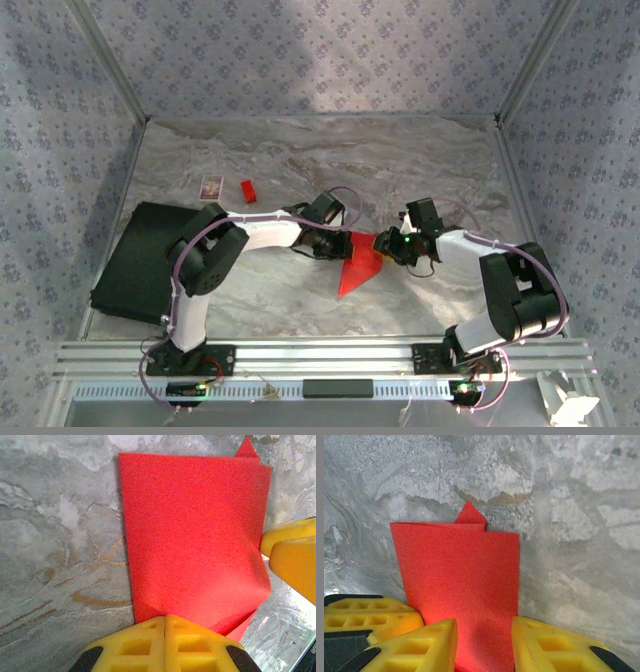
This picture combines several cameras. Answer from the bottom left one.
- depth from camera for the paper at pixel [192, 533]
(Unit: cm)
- 8.7 centimetres
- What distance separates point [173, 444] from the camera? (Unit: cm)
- 7.3 centimetres
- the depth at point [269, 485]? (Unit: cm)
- 11.5 centimetres
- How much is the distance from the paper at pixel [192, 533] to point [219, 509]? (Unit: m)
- 0.020 metres
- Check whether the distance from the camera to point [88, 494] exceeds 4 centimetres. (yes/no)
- yes
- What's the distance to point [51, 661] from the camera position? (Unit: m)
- 0.067 metres
